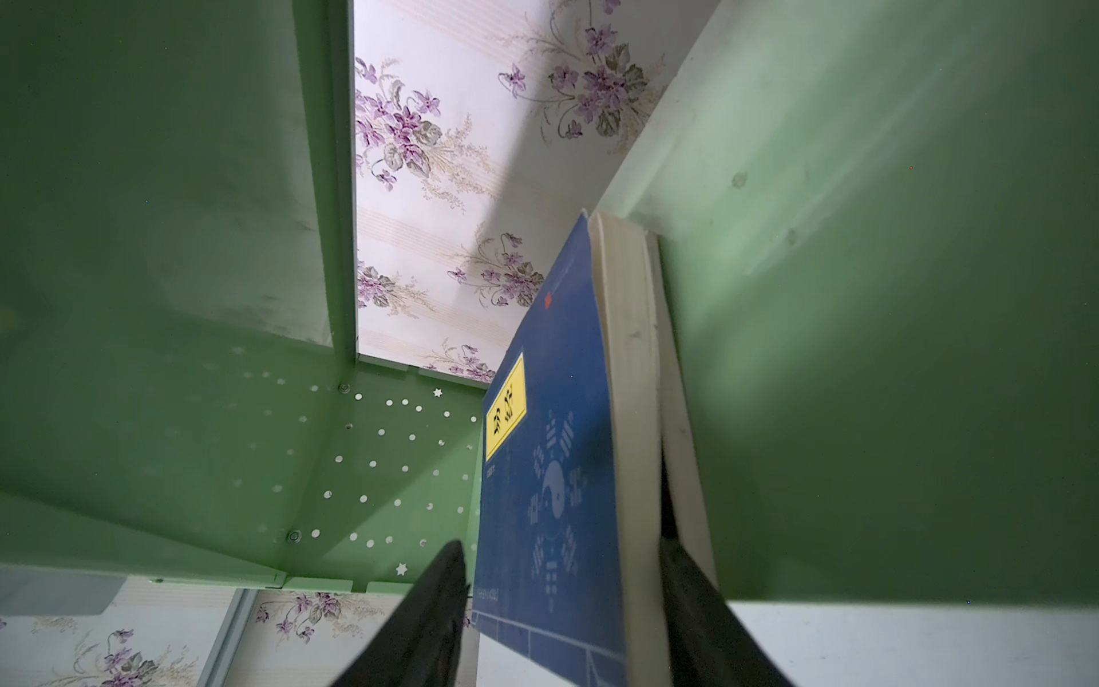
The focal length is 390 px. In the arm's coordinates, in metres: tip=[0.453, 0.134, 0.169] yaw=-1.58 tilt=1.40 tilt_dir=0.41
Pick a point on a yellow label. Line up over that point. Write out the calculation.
Yellow label: at (509, 406)
Where the gripper would land: (595, 565)
Error right in the picture ≈ -0.081 m
Error up in the picture ≈ 0.083 m
Picture right, in the arm's axes = (cos(yaw), sin(yaw)) = (cos(-1.58), sin(-1.58)) = (-0.009, -1.000)
Picture up, in the arm's axes = (-sin(yaw), cos(yaw)) = (1.000, -0.009)
Move = error right × picture right + error up × picture up = -0.081 × (-0.009, -1.000) + 0.083 × (1.000, -0.009) = (0.084, 0.080) m
Goal = tip + move = (0.453, 0.134) + (0.084, 0.080) = (0.537, 0.214) m
Length of the move = √(0.084² + 0.080²) = 0.116 m
Lined up to begin with (within 0.02 m)? 0.116 ≥ 0.02, so no
